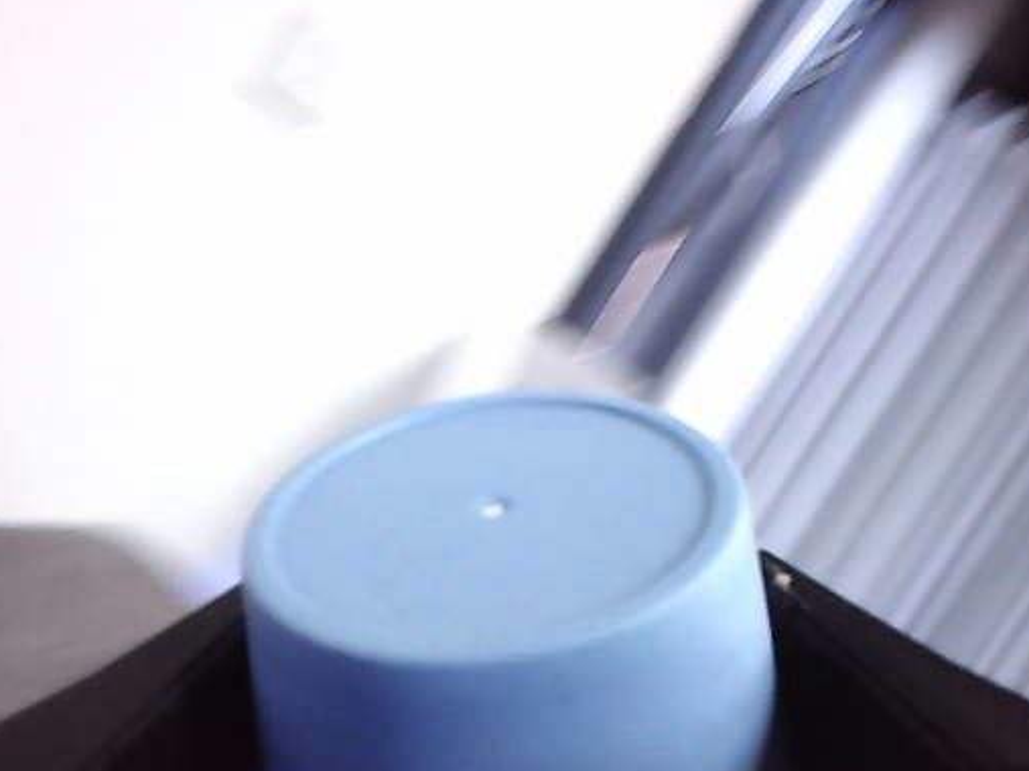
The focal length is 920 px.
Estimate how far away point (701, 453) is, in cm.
10.4
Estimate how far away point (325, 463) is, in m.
0.109
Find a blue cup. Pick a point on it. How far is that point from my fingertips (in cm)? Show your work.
Where the fingertips would meet: pixel (521, 585), depth ≈ 13.3 cm
Blue cup: pixel (498, 619), depth ≈ 8.6 cm
Ahead = object depth − fingertip depth = 8.6 − 13.3 = -4.7 cm
Right of the fingertips ≈ -0.2 cm
Down from the fingertips ≈ -0.6 cm
Distance = √(ahead² + right² + down²) = √((-4.7)² + (-0.2)² + (-0.6)²) = 4.7 cm
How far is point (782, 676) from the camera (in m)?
0.123
